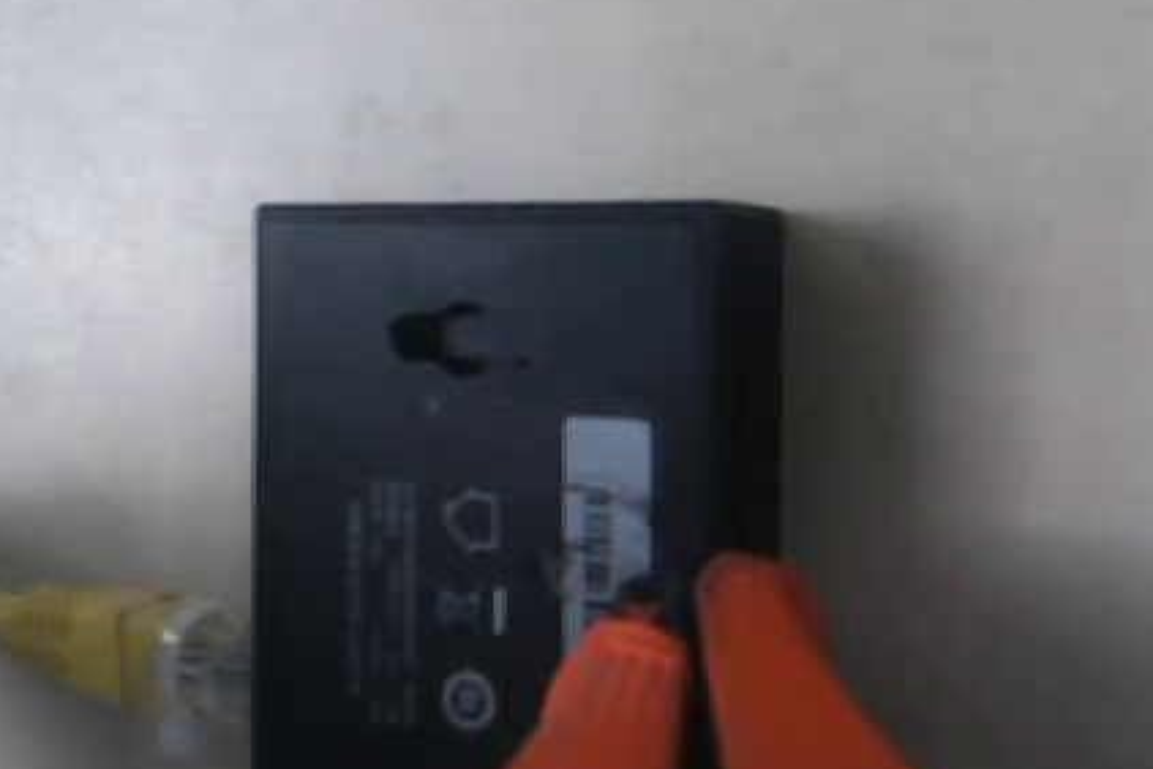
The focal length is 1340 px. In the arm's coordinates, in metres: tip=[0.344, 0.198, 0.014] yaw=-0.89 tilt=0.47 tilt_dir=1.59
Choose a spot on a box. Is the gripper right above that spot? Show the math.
Box: at (442, 541)
Where the gripper would land: (785, 618)
Error right in the picture ≈ -0.026 m
Error up in the picture ≈ 0.012 m
Picture right, in the arm's axes = (cos(yaw), sin(yaw)) = (cos(-0.89), sin(-0.89)) = (0.629, -0.777)
Picture up, in the arm's axes = (-sin(yaw), cos(yaw)) = (0.777, 0.629)
Move = error right × picture right + error up × picture up = -0.026 × (0.629, -0.777) + 0.012 × (0.777, 0.629) = (-0.007, 0.028) m
New position = tip + move = (0.344, 0.198) + (-0.007, 0.028) = (0.337, 0.226) m
Distance to move = √((-0.007)² + 0.028²) = 0.029 m
Lined up (within 0.02 m)? 0.029 ≥ 0.02, so no
